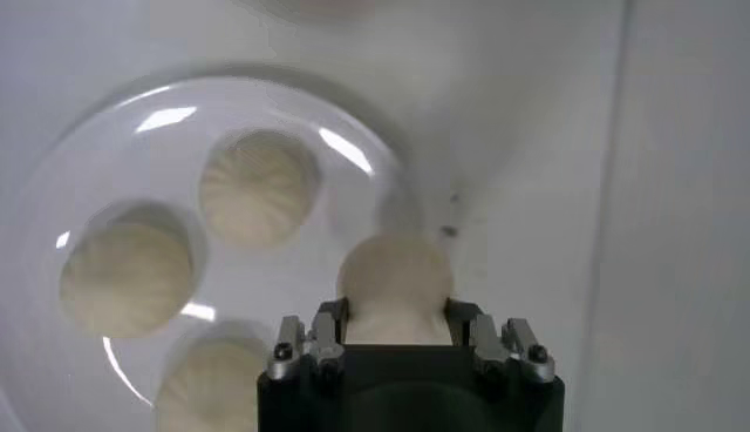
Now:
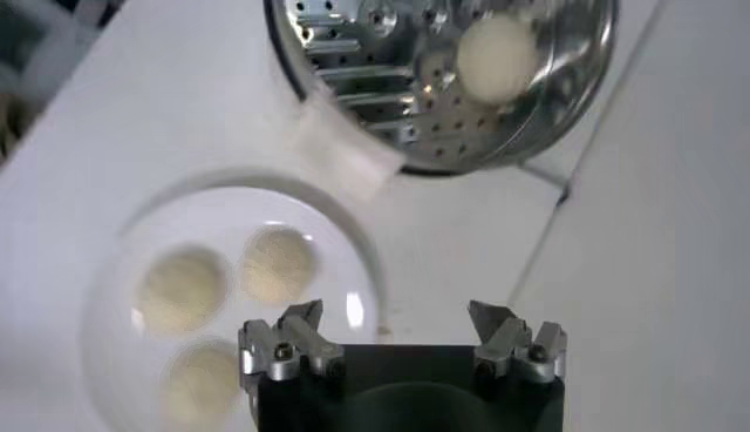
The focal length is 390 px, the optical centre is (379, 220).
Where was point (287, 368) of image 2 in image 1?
on the gripper
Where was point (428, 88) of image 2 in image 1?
out of view
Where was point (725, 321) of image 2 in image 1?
out of view
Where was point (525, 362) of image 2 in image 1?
on the gripper
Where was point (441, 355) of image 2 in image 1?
on the gripper
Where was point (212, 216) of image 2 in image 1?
[137, 145]
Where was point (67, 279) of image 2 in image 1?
out of view
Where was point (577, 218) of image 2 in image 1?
out of view
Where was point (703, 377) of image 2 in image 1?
out of view
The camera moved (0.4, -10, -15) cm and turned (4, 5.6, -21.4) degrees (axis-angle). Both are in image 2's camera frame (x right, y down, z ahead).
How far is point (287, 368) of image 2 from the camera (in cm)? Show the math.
Match in image 1: it moves with the camera, so can't triangulate
Estimated depth: about 14.2 cm
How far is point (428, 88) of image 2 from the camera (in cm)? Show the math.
Match in image 1: out of view, so can't triangulate
Estimated depth: about 34.7 cm
